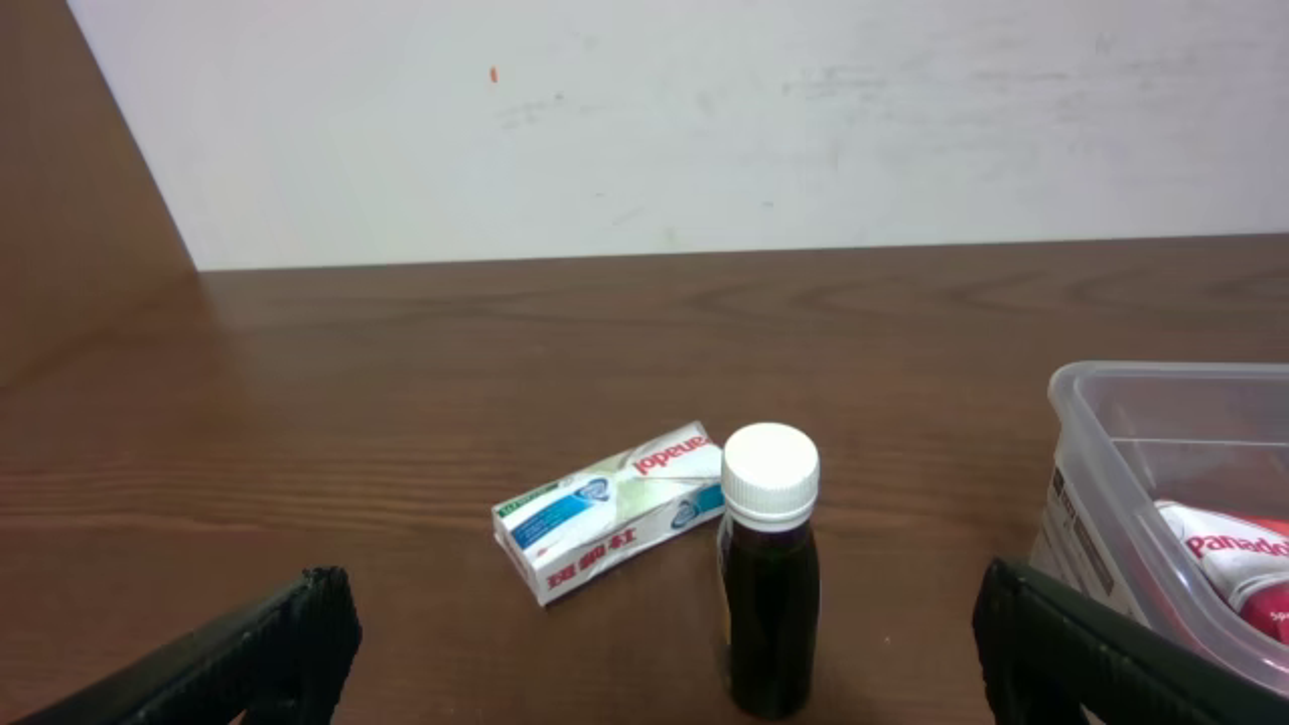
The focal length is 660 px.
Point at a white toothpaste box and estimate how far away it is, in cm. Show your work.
Position in the image: (589, 520)
Opposite edges: (594, 466), (637, 553)
Span in the image = sqrt((637 - 594)**2 + (553 - 466)**2) = 97 px
Real span ~ 4.5 cm
Distance from the camera = focal length * real span / span in the image = 660 * 4.5 / 97 = 30.6 cm
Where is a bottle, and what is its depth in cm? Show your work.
Position in the image: (768, 556)
Opposite edges: (720, 570), (818, 570)
Span in the image = 818 - 720 = 98 px
Real span ~ 3.1 cm
Distance from the camera = focal length * real span / span in the image = 660 * 3.1 / 98 = 20.9 cm
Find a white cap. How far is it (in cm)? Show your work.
Position in the image: (772, 456)
Opposite edges: (770, 423), (770, 530)
Span in the image = 530 - 423 = 107 px
Real span ~ 3.3 cm
Distance from the camera = focal length * real span / span in the image = 660 * 3.3 / 107 = 20.4 cm
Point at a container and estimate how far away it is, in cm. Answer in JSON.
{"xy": [1175, 429], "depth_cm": 25.0}
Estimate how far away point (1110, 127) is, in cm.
52.6
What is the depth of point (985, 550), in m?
0.298
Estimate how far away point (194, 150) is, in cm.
61.9
